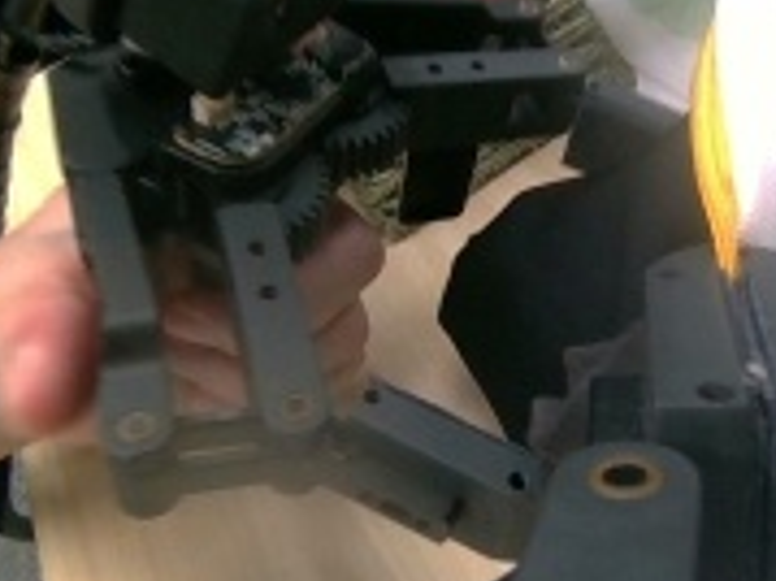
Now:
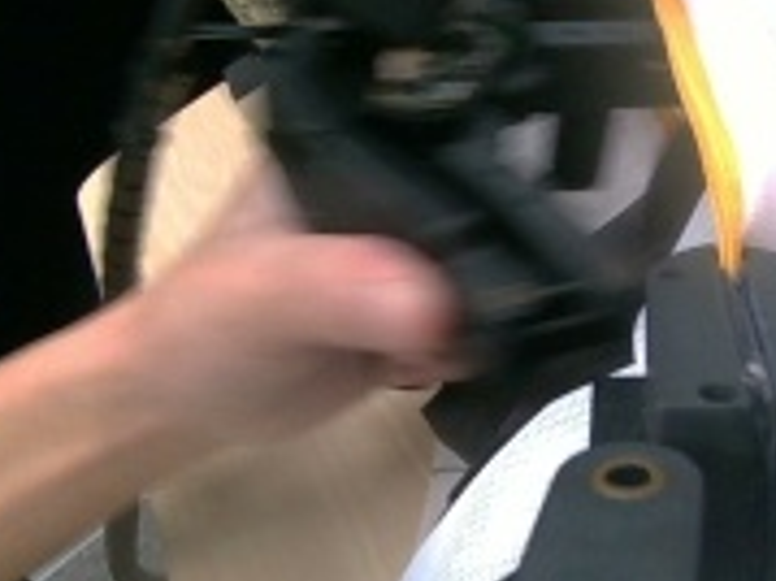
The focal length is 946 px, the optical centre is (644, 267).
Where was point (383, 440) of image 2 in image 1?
hidden
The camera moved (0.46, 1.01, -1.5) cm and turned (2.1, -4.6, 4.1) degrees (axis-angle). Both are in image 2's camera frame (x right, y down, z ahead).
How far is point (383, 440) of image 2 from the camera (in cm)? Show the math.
Same point in image 1: hidden, so can't triangulate
Depth by eye: about 30.5 cm
